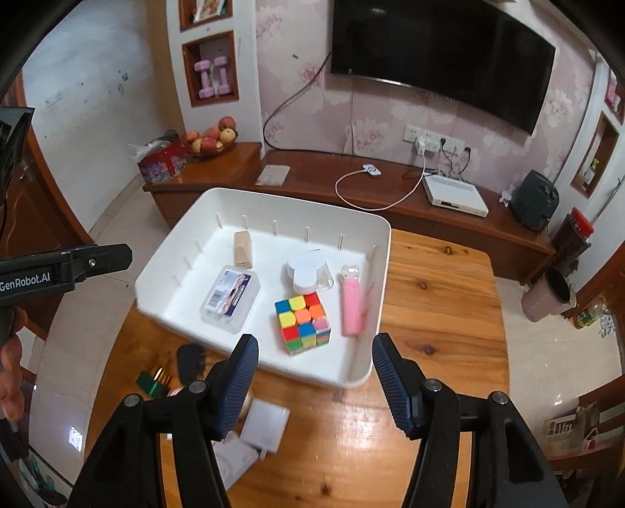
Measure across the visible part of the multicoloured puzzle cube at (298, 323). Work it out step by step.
Physical size ≈ 5.4 cm
Endpoints: (281, 329), (326, 316)
Size in pixels = √((326 − 281)² + (329 − 316)²) = 47 px
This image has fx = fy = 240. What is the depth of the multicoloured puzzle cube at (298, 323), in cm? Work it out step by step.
Distance = focal length × physical size ÷ size in pixels = 240 × 5.4 ÷ 47 = 27.6 cm
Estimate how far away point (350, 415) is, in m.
0.258
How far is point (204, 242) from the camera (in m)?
0.394
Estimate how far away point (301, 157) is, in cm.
113.7
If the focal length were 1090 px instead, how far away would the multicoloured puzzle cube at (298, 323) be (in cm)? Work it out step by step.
Distance = focal length × physical size ÷ size in pixels = 1090 × 5.4 ÷ 47 = 125.2 cm
